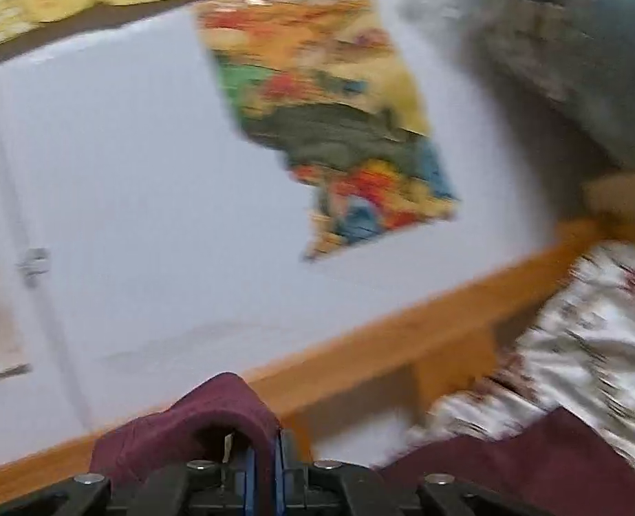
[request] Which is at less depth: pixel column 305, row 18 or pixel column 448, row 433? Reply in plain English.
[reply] Depth-wise, of pixel column 305, row 18 and pixel column 448, row 433, the nearer is pixel column 448, row 433.
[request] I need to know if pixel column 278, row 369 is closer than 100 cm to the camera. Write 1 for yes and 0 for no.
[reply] 1
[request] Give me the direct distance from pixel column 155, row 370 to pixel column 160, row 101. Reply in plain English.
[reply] The straight-line distance between pixel column 155, row 370 and pixel column 160, row 101 is 31.2 cm.
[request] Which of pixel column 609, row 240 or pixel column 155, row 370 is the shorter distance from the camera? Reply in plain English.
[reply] Looking at pixel column 609, row 240 and pixel column 155, row 370, the camera sits closer to pixel column 155, row 370.
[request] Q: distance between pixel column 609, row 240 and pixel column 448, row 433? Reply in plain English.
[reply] A straight line from pixel column 609, row 240 to pixel column 448, row 433 would be 36.6 cm long.
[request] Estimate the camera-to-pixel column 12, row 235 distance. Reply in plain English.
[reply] Along the camera's viewing axis, pixel column 12, row 235 is 49.9 cm out.
